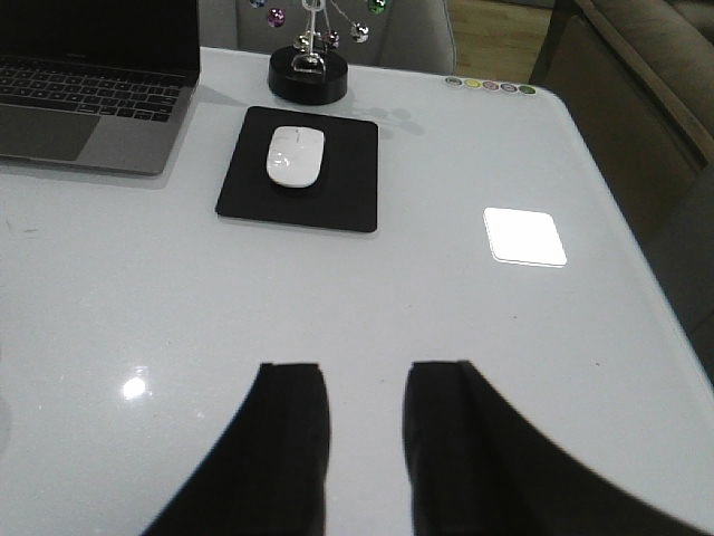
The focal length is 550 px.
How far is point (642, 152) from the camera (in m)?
1.17
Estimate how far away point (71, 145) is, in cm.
57.7
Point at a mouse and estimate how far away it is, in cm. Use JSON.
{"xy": [293, 161], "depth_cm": 58.7}
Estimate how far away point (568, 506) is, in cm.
6.5
